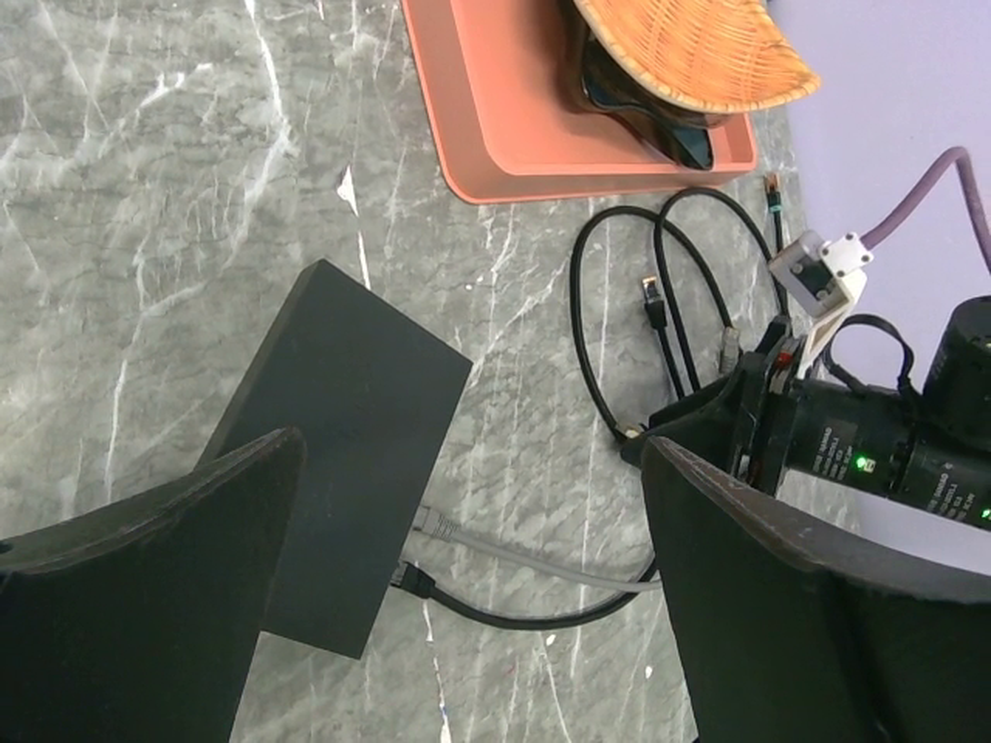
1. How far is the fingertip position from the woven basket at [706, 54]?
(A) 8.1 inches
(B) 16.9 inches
(B)
